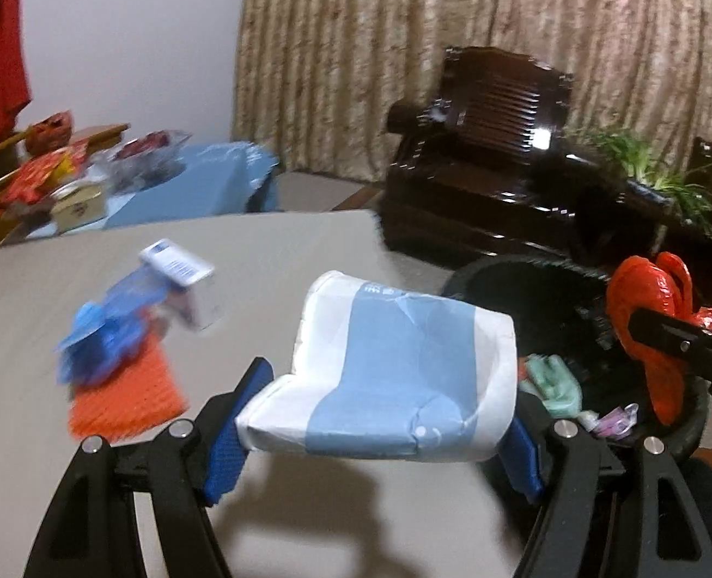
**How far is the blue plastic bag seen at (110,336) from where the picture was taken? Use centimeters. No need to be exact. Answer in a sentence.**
The estimated depth of the blue plastic bag seen at (110,336) from the camera is 21 cm.

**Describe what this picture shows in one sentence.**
A gripper works above a pale table in a living room, with a few small items on the table, a black bin beside it, and a dark wooden chair in front of patterned curtains.

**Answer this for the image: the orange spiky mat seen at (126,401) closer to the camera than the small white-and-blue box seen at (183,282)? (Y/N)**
Y.

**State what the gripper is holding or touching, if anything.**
It is holding a crumpled blue-and-white paper cup.

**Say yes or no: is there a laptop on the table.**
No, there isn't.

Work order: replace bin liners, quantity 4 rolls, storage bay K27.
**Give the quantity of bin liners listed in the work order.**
4 rolls

